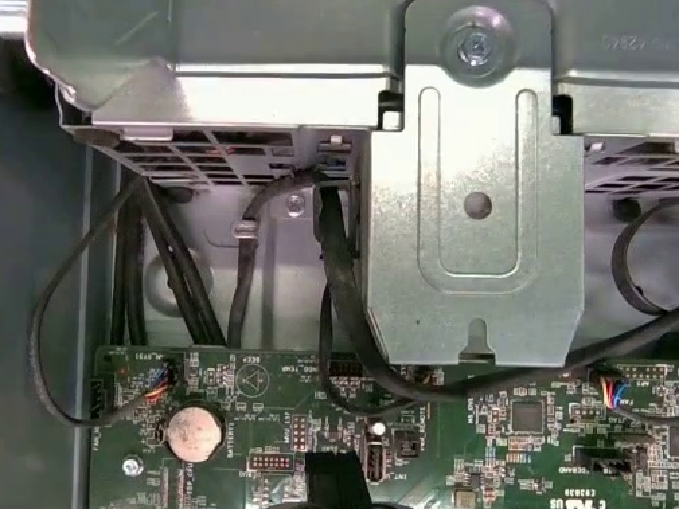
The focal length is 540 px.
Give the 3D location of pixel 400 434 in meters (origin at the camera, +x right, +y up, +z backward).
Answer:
(0.022, -0.066, -0.199)

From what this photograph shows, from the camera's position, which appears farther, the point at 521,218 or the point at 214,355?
the point at 214,355

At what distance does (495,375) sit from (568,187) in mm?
93

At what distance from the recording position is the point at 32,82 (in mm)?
133

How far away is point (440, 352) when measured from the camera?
120 millimetres

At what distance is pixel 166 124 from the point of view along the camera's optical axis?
0.397 ft

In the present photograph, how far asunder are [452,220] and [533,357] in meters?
0.035

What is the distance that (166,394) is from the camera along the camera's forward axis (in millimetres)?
196

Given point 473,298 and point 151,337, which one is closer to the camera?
point 473,298

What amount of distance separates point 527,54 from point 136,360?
6.44 inches

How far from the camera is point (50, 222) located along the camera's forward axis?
165 millimetres

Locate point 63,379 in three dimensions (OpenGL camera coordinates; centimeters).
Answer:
(-9.4, -4.3, -17.6)

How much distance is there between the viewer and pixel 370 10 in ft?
0.401

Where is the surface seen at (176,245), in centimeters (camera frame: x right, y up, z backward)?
(-6.3, 0.4, -20.4)

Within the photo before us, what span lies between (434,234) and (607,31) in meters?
0.061

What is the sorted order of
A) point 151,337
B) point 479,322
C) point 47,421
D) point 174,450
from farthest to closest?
1. point 151,337
2. point 174,450
3. point 47,421
4. point 479,322

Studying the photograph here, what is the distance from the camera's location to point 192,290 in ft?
0.677

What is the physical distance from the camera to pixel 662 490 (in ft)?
0.668

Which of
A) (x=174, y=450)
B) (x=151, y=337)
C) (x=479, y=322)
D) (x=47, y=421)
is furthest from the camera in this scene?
(x=151, y=337)

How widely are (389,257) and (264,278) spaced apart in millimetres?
103

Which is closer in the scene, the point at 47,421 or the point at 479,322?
the point at 479,322

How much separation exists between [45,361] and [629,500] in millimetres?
212

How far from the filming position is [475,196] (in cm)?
12.2
